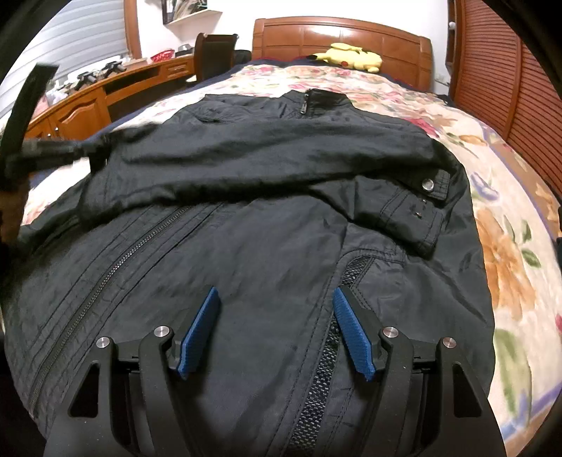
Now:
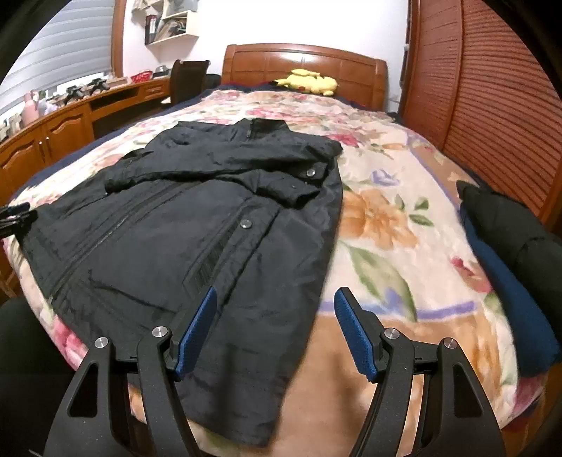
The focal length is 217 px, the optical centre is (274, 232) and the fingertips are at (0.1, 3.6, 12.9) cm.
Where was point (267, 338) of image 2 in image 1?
out of view
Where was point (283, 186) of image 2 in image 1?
[406, 215]
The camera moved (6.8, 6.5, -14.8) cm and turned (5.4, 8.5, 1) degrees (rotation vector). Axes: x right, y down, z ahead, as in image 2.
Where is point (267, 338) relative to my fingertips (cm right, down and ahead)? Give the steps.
Same point in image 1: out of view, so can't triangulate
Depth ~ 14.4 cm
Right of the camera ~ -0.6 cm
Down from the camera ~ 7.7 cm
From the fingertips = (right, down, depth) - fingertips = (-0.6, 7.7, 14.4) - (0.1, 3.6, 12.9) = (-0.7, 4.1, 1.5) cm
Is that point where the fingertips would close? no
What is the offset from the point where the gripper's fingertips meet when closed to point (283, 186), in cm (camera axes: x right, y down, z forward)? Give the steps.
Same point in image 1: (406, 215)
Lens distortion: too large to triangulate
Depth ~ 31.3 cm
Right of the camera ~ 1.3 cm
Down from the camera ~ -6.8 cm
From the fingertips = (right, down, depth) - fingertips = (1.3, -6.8, 31.3) - (0.1, 3.6, 12.9) = (1.2, -10.4, 18.4) cm
Is that point where the fingertips would close? no
